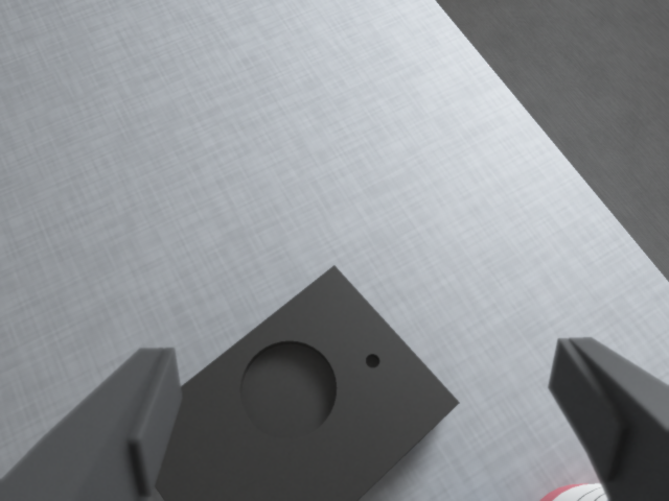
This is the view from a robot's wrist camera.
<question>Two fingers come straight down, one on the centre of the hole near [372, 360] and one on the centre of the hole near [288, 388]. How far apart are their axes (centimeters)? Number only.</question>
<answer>4.2</answer>
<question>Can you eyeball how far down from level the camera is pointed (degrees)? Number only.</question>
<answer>68</answer>
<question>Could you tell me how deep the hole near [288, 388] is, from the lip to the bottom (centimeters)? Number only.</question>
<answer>0.7</answer>
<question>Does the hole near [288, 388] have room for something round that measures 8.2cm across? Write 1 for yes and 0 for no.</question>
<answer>0</answer>
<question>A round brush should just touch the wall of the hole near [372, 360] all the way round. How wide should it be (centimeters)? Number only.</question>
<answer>0.7</answer>
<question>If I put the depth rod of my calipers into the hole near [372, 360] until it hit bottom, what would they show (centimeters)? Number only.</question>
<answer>0.5</answer>
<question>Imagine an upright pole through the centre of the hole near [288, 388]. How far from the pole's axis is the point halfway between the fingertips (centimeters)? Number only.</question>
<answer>2.8</answer>
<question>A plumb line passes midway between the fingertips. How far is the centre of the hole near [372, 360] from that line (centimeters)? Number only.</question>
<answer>3.2</answer>
